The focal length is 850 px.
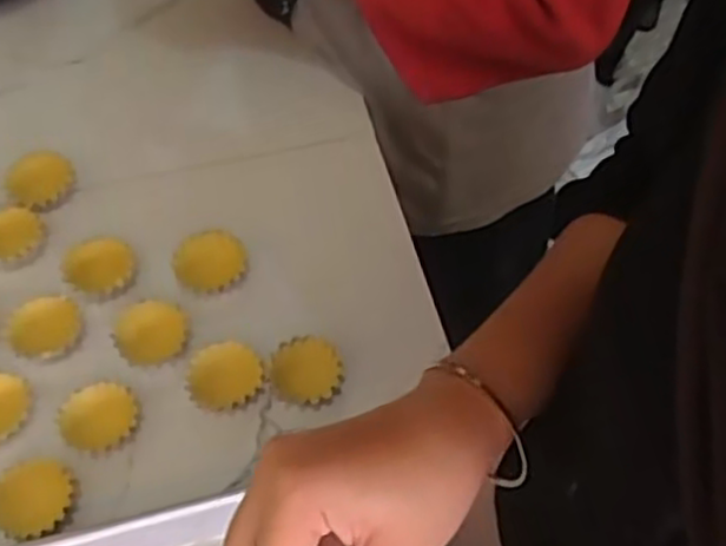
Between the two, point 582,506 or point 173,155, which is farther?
point 173,155

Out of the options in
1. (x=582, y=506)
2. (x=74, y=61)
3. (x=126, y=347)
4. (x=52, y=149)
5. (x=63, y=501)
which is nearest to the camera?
(x=582, y=506)

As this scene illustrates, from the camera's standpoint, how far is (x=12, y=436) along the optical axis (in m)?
0.49

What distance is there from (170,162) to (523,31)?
259 millimetres

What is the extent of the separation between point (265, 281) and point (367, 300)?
0.07 meters

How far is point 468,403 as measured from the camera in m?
0.32

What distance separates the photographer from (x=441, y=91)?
1.885 feet

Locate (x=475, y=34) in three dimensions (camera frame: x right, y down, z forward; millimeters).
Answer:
(68, -143, 515)

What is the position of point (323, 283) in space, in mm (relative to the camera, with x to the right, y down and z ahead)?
(-25, 7, 550)

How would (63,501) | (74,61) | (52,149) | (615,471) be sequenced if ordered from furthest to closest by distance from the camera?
(74,61) > (52,149) > (63,501) > (615,471)

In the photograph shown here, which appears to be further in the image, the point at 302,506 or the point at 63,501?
the point at 63,501

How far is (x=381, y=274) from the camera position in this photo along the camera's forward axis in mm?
549

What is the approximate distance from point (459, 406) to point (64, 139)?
0.40 meters

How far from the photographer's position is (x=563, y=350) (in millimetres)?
327

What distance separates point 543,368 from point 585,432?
3.3 cm

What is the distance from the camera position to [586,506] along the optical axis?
304mm

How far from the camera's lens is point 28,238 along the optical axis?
573 mm

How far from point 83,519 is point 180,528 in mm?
56

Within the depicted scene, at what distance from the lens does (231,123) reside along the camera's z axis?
62.3 cm

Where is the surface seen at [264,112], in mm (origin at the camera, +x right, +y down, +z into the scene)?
(-72, -117, 630)

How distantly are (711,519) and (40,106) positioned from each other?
0.56 meters

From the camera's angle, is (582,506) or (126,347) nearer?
(582,506)

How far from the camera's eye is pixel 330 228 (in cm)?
57.4
